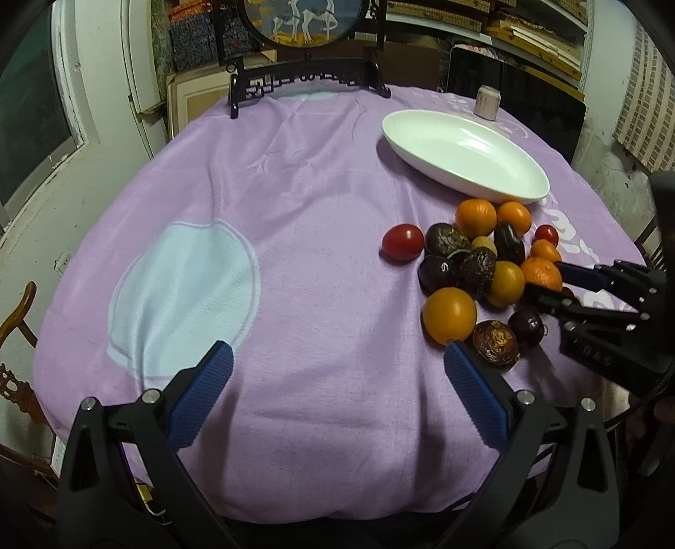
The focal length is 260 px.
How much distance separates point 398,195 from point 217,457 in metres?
0.268

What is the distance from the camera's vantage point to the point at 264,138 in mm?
349

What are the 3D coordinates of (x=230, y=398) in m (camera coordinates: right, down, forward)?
(-0.062, 0.076, 0.127)

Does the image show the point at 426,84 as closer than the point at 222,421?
No

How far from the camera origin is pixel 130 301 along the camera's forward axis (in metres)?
0.150

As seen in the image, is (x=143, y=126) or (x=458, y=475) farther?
(x=143, y=126)

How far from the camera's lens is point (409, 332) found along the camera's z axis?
0.512 ft

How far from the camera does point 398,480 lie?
9.7cm

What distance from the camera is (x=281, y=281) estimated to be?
0.184m

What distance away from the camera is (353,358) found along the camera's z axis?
14.8 cm

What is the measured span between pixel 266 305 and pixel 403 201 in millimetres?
167

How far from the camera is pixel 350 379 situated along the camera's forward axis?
0.137 meters

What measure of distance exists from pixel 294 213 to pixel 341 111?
0.332m

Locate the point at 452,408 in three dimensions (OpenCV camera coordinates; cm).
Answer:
(6.6, 8.1, 12.4)

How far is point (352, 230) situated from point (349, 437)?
0.521 feet

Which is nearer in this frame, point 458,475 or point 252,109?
point 458,475

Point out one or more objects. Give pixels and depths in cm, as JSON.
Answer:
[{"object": "black stand", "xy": [303, 68], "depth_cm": 47.7}, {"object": "purple tablecloth", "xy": [295, 220], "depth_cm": 22.2}]

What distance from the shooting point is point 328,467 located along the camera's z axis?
0.338 feet
